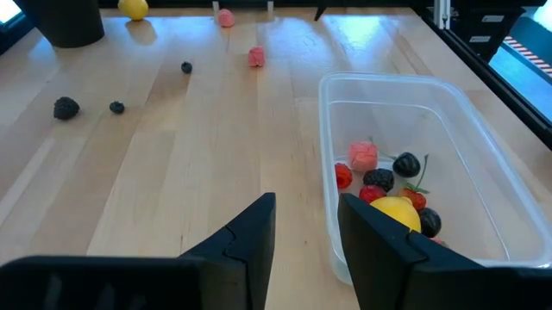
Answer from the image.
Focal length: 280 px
does the dark bumpy berry at column 378, row 176 fall within 0.4 meters of gripper tips
Return a boolean. Answer: True
Left of the end effector or right of it, where's the yellow lemon at column 395, row 206? Answer: Right
I need the approach-axis distance from the fingertips to the yellow lemon at column 395, row 206. Answer: 0.107 meters
